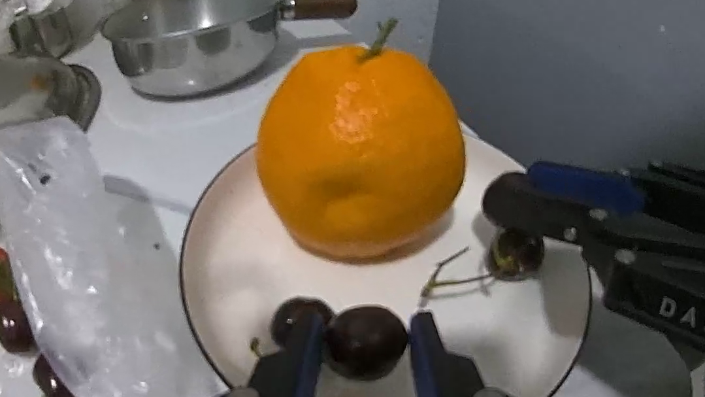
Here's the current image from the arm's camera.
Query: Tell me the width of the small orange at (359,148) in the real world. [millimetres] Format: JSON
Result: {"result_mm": 85}
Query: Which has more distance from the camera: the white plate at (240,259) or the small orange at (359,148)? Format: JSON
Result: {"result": "white plate"}
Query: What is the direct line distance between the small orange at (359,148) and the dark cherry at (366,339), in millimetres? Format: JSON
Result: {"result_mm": 65}
